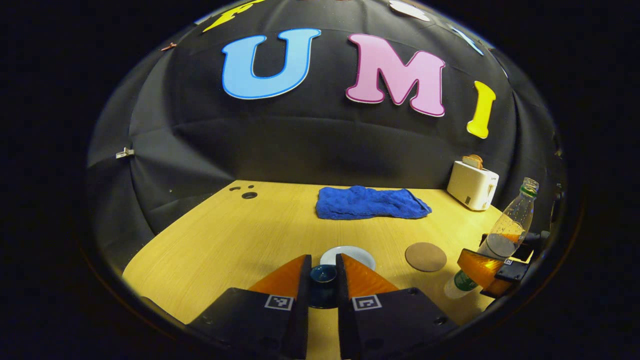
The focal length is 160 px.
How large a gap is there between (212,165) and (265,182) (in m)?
0.24

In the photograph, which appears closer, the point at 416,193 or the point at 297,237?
the point at 297,237

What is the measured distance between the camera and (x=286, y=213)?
16.46 inches

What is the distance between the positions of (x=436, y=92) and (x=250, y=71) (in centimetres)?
60.4

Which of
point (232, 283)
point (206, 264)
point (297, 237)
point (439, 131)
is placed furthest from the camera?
point (439, 131)

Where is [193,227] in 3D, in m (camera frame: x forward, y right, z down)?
(0.291, -0.322, 0.130)

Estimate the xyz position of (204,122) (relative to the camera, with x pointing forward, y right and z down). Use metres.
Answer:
(0.429, -0.423, -0.247)

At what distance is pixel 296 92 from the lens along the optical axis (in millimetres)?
395

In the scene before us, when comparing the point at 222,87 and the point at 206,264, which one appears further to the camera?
the point at 222,87

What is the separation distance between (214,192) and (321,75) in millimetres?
659

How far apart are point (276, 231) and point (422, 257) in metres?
0.32

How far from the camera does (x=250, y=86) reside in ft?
1.20

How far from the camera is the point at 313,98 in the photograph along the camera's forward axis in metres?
0.41

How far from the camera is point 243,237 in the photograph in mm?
297

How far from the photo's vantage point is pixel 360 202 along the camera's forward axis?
44.0 cm

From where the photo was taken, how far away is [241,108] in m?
0.41

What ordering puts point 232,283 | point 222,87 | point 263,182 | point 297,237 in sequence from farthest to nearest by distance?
point 263,182
point 222,87
point 297,237
point 232,283

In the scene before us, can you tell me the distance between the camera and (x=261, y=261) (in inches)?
9.37

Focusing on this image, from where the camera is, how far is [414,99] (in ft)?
1.22

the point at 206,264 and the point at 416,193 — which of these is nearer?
the point at 206,264

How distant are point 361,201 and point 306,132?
0.29m

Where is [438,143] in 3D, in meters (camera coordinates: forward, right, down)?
(0.450, 0.433, -0.161)

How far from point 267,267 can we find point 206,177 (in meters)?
0.54
